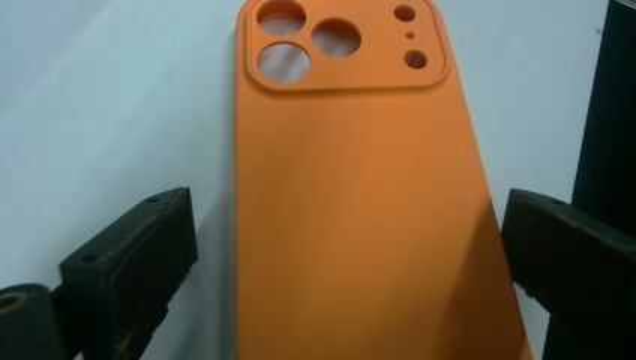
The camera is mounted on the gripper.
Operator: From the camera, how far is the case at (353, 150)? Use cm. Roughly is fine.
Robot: 10 centimeters
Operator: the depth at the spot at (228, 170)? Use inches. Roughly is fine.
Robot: 4 inches
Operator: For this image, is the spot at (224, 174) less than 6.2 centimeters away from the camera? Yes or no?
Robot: no
